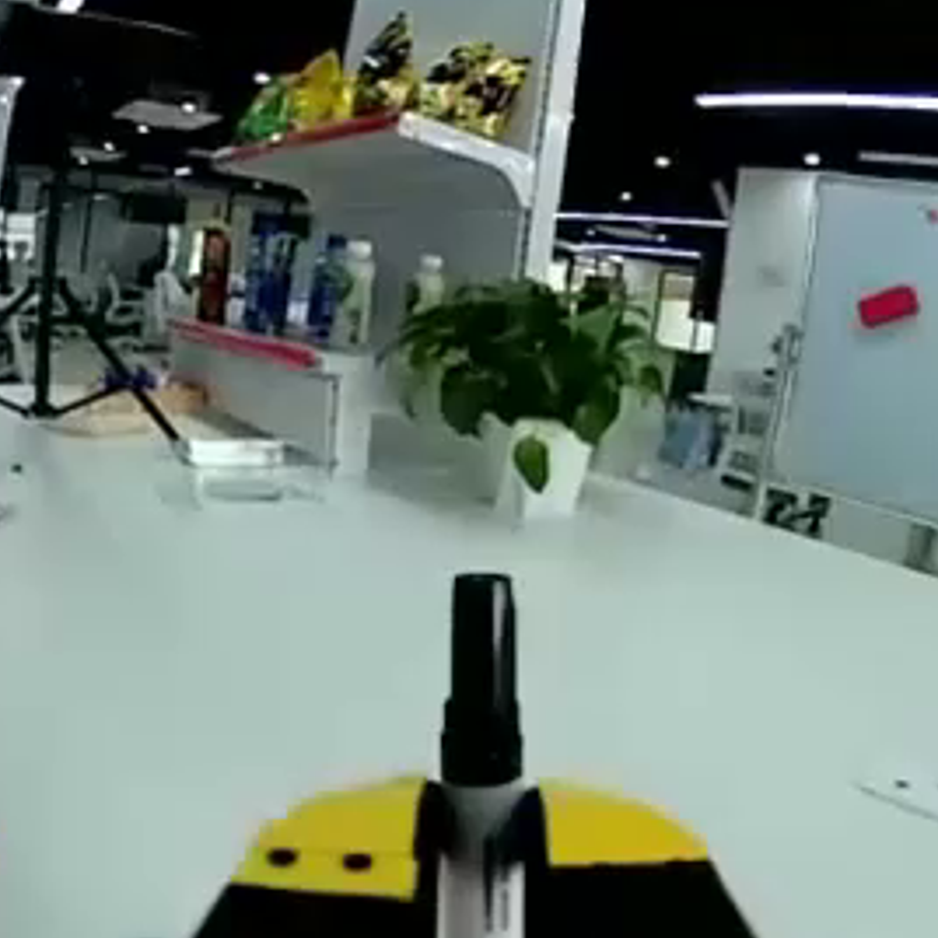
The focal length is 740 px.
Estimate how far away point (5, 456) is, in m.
0.854
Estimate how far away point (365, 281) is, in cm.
113.9
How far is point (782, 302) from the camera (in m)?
4.821
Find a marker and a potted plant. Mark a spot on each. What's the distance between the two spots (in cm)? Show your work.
Marker: at (481, 743), depth ≈ 10.8 cm
Potted plant: at (530, 365), depth ≈ 87.8 cm
Difference in the image plane ≈ 13.3 cm
Depth difference = 87.8 - 10.8 = 77.0 cm
Straight-line distance = sqrt(difference in the image plane^2 + depth difference^2) = sqrt(13.3^2 + 77.0^2) = 78.1 cm
